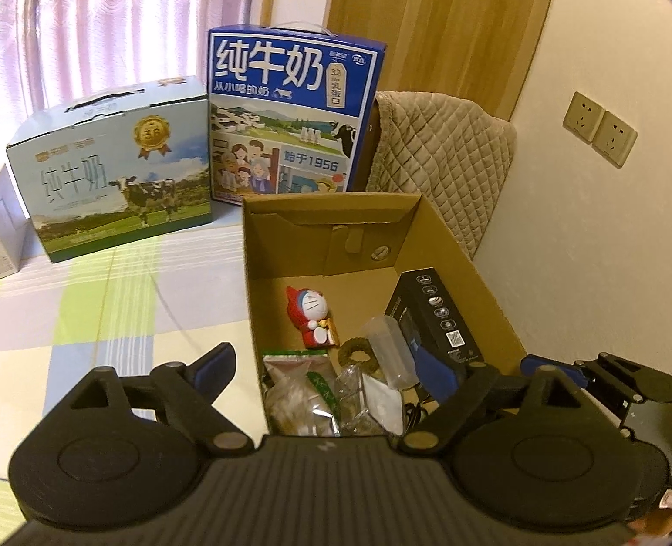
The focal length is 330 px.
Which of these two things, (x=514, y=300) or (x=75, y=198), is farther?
(x=514, y=300)

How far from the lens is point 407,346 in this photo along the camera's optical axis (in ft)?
1.11

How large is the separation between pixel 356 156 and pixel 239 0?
0.97 metres

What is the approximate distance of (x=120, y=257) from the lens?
391mm

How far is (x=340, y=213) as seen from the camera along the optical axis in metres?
0.36

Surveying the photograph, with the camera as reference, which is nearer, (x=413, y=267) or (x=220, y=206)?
(x=413, y=267)

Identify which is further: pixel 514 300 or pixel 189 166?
pixel 514 300

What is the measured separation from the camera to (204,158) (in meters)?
0.39

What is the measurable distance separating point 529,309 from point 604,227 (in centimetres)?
29.3

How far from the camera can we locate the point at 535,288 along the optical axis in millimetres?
693

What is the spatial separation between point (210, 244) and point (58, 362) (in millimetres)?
270

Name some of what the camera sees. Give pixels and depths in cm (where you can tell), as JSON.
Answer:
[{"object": "green-and-white packet", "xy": [298, 361], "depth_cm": 31.4}, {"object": "clear plastic cup", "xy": [388, 346]}, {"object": "blue cat figurine", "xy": [312, 311], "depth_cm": 34.4}, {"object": "cardboard box", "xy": [460, 253], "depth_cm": 31.9}, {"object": "brown ring", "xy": [356, 350]}]

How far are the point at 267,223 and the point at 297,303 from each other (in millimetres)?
93

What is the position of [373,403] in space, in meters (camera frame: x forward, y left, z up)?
(0.284, -0.036, -0.121)

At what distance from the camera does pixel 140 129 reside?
1.005ft

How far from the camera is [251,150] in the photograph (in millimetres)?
429

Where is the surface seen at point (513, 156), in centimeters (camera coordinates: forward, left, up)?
(67.9, -44.0, 28.6)

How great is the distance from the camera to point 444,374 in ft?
0.38
